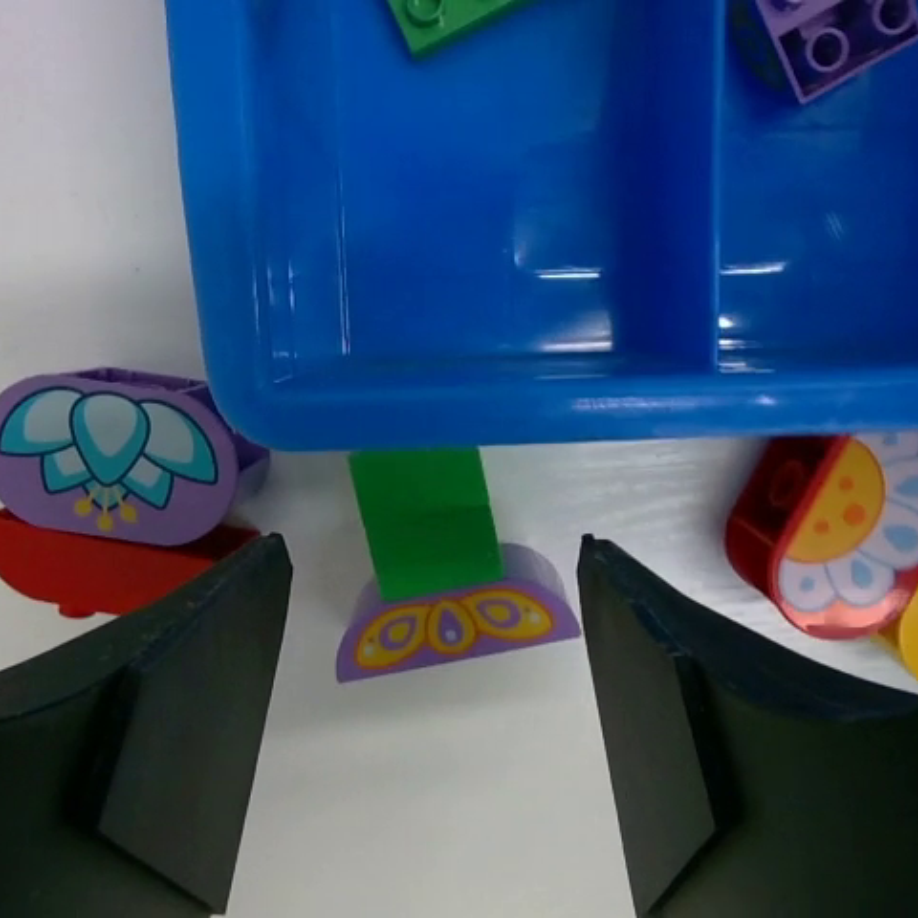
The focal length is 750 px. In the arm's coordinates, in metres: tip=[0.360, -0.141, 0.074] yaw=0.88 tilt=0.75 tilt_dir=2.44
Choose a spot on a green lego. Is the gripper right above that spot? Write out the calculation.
Green lego: pixel (425, 505)
Going straight down, the gripper lands at: (434, 518)
Error right in the picture ~ -0.002 m
Error up in the picture ~ 0.002 m
Picture right, in the arm's axes = (cos(yaw), sin(yaw)) = (cos(0.88), sin(0.88)) = (0.637, 0.771)
Picture up, in the arm's axes = (-sin(yaw), cos(yaw)) = (-0.771, 0.637)
Move = error right * picture right + error up * picture up = -0.002 * (0.637, 0.771) + 0.002 * (-0.771, 0.637) = (-0.003, 0.000) m
Target = tip + move = (0.360, -0.141) + (-0.003, 0.000) = (0.357, -0.141) m
Length of the move = sqrt((-0.003)**2 + 0.000**2) = 0.003 m
Lined up (within 0.02 m)? 0.003 < 0.02, so yes
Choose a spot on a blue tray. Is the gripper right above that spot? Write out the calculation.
Blue tray: pixel (553, 230)
Going straight down, the gripper lands at: (434, 518)
Error right in the picture ~ 0.032 m
Error up in the picture ~ 0.072 m
Picture right, in the arm's axes = (cos(yaw), sin(yaw)) = (cos(0.88), sin(0.88)) = (0.637, 0.771)
Picture up, in the arm's axes = (-sin(yaw), cos(yaw)) = (-0.771, 0.637)
Move = error right * picture right + error up * picture up = 0.032 * (0.637, 0.771) + 0.072 * (-0.771, 0.637) = (-0.035, 0.071) m
Target = tip + move = (0.360, -0.141) + (-0.035, 0.071) = (0.325, -0.070) m
Length of the move = sqrt((-0.035)**2 + 0.071**2) = 0.079 m
Lined up (within 0.02 m)? 0.079 >= 0.02, so no
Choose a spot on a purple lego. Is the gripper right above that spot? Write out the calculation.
Purple lego: pixel (825, 39)
Going straight down, the gripper lands at: (434, 518)
Error right in the picture ~ 0.091 m
Error up in the picture ~ 0.110 m
Picture right, in the arm's axes = (cos(yaw), sin(yaw)) = (cos(0.88), sin(0.88)) = (0.637, 0.771)
Picture up, in the arm's axes = (-sin(yaw), cos(yaw)) = (-0.771, 0.637)
Move = error right * picture right + error up * picture up = 0.091 * (0.637, 0.771) + 0.110 * (-0.771, 0.637) = (-0.027, 0.140) m
Target = tip + move = (0.360, -0.141) + (-0.027, 0.140) = (0.333, -0.001) m
Length of the move = sqrt((-0.027)**2 + 0.140**2) = 0.143 m
Lined up (within 0.02 m)? 0.143 >= 0.02, so no
